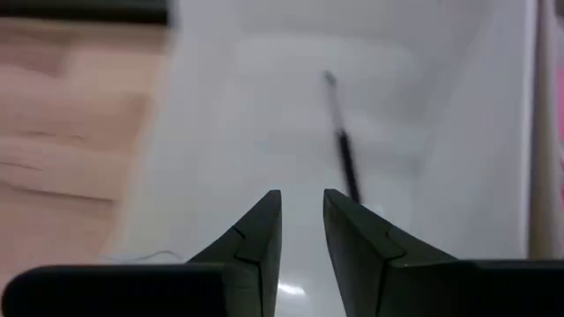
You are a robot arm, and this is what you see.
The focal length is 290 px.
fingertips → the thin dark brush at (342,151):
7.1 cm.
